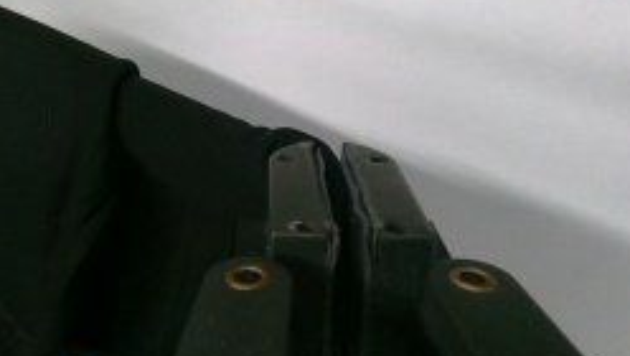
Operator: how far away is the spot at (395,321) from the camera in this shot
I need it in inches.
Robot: 3.2
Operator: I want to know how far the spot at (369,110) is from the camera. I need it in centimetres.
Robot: 17.8
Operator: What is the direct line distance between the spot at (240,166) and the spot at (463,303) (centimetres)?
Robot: 8.5
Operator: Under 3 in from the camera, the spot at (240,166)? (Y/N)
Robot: N
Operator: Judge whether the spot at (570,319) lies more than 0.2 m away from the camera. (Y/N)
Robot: N
